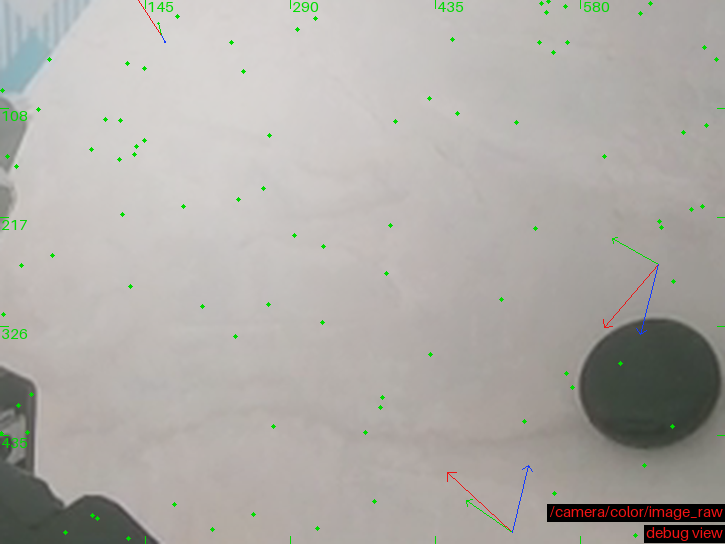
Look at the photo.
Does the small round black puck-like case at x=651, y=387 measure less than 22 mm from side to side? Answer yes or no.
No.
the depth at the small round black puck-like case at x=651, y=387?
~398 mm.
